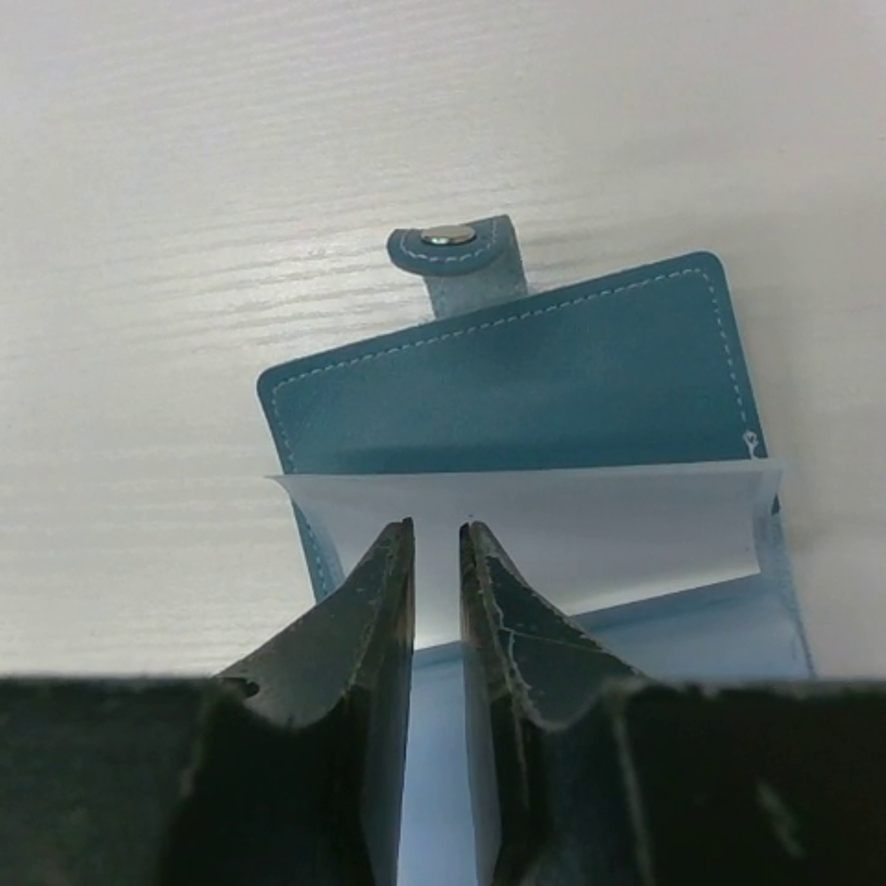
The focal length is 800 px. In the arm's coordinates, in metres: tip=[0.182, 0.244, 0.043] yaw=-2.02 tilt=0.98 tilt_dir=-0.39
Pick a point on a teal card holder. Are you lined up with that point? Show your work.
Teal card holder: pixel (552, 379)
Where the gripper would land if lowered straight down: (449, 532)
Gap right in the picture ≈ 0.023 m
Gap up in the picture ≈ 0.033 m
Picture right, in the arm's axes = (cos(yaw), sin(yaw)) = (cos(-2.02), sin(-2.02)) = (-0.434, -0.901)
Picture up, in the arm's axes = (-sin(yaw), cos(yaw)) = (0.901, -0.434)
Move = gap right × picture right + gap up × picture up = 0.023 × (-0.434, -0.901) + 0.033 × (0.901, -0.434) = (0.020, -0.035) m
Target = tip + move = (0.182, 0.244) + (0.020, -0.035) = (0.202, 0.209) m
Distance to move = √(0.020² + (-0.035)²) = 0.040 m
Lined up (within 0.02 m)? 0.040 ≥ 0.02, so no
